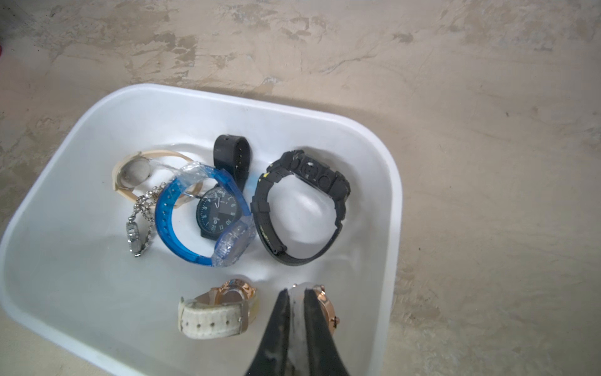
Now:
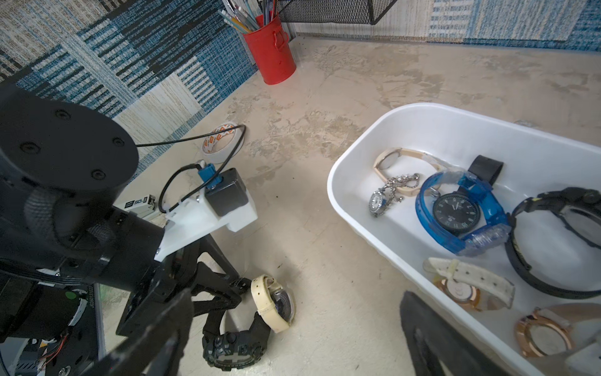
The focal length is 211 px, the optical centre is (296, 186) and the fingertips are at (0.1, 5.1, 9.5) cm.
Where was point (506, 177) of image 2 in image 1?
[256, 149]
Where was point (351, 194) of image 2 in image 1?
[103, 236]
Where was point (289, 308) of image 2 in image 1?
out of view
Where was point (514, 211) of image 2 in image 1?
[257, 192]
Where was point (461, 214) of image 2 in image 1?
[223, 211]
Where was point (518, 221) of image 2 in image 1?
[273, 194]
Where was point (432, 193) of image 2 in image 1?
[189, 198]
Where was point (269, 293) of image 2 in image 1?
out of view
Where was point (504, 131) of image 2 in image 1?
[219, 105]
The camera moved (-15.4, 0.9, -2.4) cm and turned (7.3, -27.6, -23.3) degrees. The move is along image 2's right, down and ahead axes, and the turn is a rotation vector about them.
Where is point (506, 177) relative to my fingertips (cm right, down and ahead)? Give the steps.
In image 1: (256, 149)
Lens distortion: small
Corrected for the turn = (256, 149) rotated by (-7.3, 27.6, 23.3) degrees = (370, 183)
Disparity in x = 370 - 506 = -136 px
Pixels from centre = 370 - 296 = 74 px
Depth = (focal length * move right - pixels from centre * move ahead) / disparity = (211 * (-15.4) - 74 * (-2.4)) / (-136) = (-3249.4 - (-177.6)) / (-136) = -3071.8 / (-136) = 22.6 cm
Right of the camera = (x - centre x) * depth / focal length = (506 - 296) * 22.6 / 211 = 22.5 cm
Down from the camera = (y - centre y) * depth / focal length = (177 - 186) * 22.6 / 211 = -1.0 cm
Offset = (right, down, depth) - fingertips = (22.5, -1.0, 22.6) - (0.1, 5.1, 9.5) = (22.4, -6.1, 13.1) cm
Between the fingers? no
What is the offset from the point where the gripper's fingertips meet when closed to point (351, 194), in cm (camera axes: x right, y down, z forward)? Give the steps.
In image 1: (103, 236)
Lens distortion: small
Corrected for the turn = (103, 236) rotated by (-7.3, 27.6, 23.3) degrees = (230, 204)
Disparity in x = 230 - 351 = -121 px
Pixels from centre = 230 - 296 = -66 px
Depth = (focal length * move right - pixels from centre * move ahead) / disparity = (211 * (-15.4) - (-66) * (-2.4)) / (-121) = (-3249.4 - 158.4) / (-121) = -3407.8 / (-121) = 28.2 cm
Right of the camera = (x - centre x) * depth / focal length = (351 - 296) * 28.2 / 211 = 7.4 cm
Down from the camera = (y - centre y) * depth / focal length = (194 - 186) * 28.2 / 211 = 1.1 cm
Offset = (right, down, depth) - fingertips = (7.4, 1.1, 28.2) - (0.1, 5.1, 9.5) = (7.3, -4.0, 18.7) cm
Between the fingers? no
